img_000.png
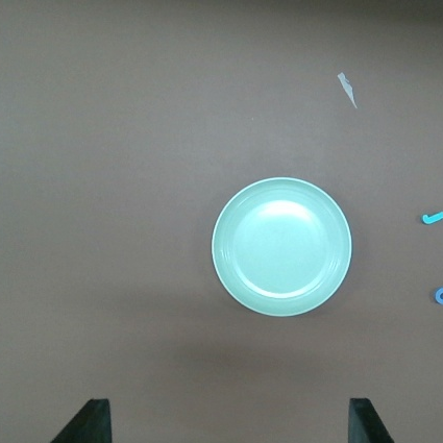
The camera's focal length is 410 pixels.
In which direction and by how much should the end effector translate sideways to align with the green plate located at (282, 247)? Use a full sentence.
The lateral offset of the green plate located at (282, 247) from the gripper fingertips is 0.047 meters right.

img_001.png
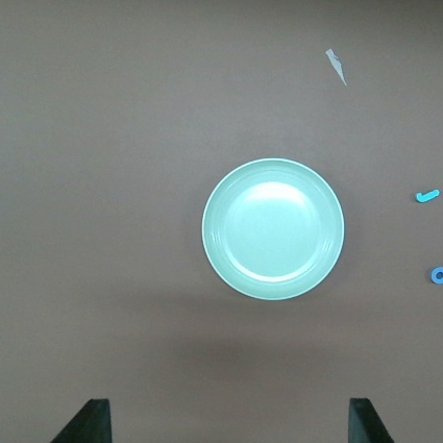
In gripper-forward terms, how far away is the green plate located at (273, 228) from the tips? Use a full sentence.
Looking down the gripper's axis, the fingertips are behind the green plate located at (273, 228) by 0.426 meters.

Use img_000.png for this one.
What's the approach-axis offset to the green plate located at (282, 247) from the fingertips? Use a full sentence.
The along-axis distance from the fingertips to the green plate located at (282, 247) works out to 0.435 meters.

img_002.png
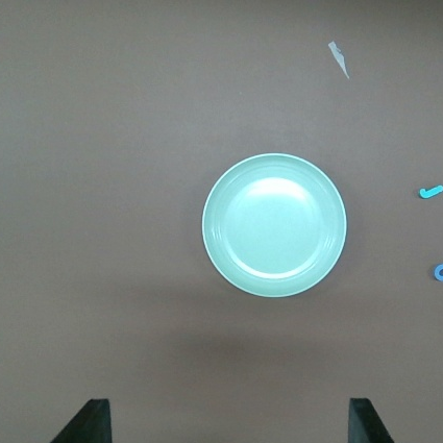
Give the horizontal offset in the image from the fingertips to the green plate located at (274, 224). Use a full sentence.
The sideways correction needed to align the end effector with the green plate located at (274, 224) is 0.035 meters right.

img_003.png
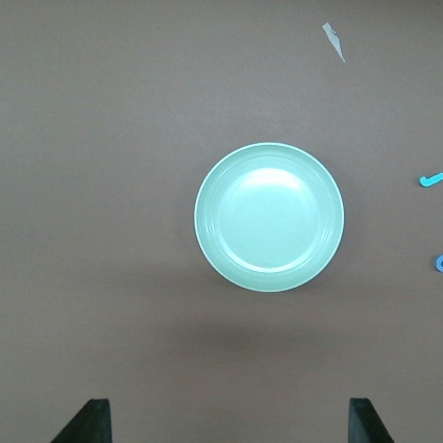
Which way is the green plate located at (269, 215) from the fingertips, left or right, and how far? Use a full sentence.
In the left-right direction, the green plate located at (269, 215) is displaced from the claw by 0.027 meters right.

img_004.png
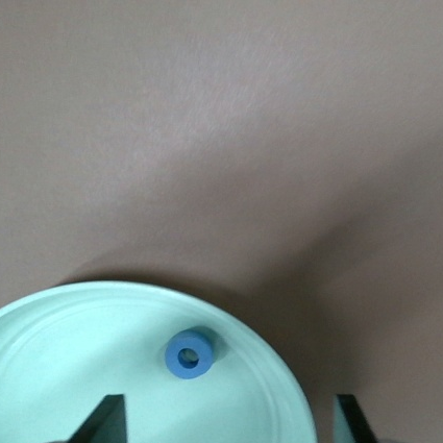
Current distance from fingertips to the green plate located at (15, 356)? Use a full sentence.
The green plate located at (15, 356) lies roughly 0.122 meters from the fingertips.

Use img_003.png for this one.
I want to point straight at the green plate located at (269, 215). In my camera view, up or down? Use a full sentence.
To face the green plate located at (269, 215) head-on, the arm should shift in its camera frame up.

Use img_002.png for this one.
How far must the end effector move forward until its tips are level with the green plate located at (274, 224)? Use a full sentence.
Along the tool axis, the green plate located at (274, 224) sits beyond the tool tip by 0.418 meters.

